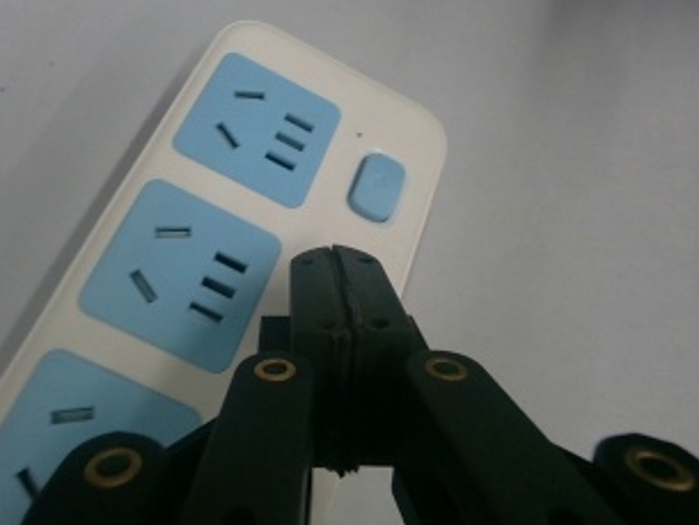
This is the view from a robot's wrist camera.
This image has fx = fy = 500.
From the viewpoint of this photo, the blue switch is 13 centimeters away.
